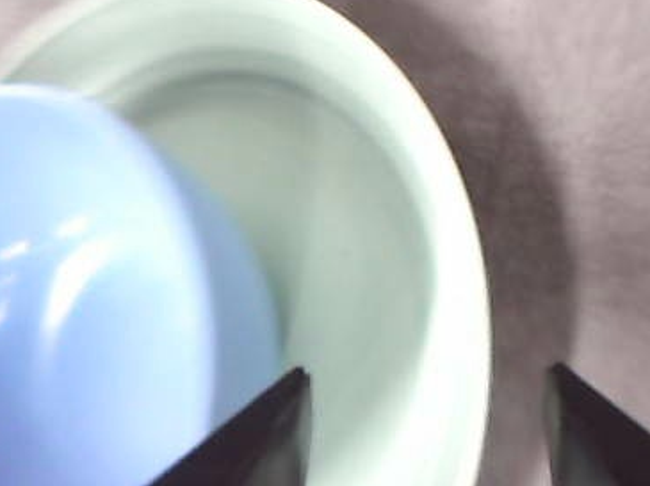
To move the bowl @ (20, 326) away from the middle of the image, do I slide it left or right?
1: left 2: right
1: left

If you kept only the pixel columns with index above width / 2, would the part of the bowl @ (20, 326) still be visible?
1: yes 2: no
2: no

